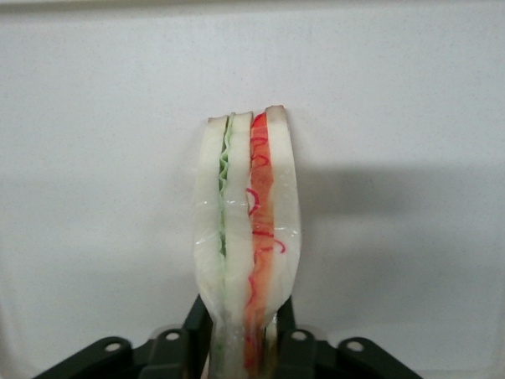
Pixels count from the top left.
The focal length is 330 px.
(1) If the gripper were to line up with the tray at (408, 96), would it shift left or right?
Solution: right
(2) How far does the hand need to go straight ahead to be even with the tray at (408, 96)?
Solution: 0.042 m
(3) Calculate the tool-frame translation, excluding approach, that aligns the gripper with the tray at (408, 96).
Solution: right by 0.092 m / up by 0.110 m
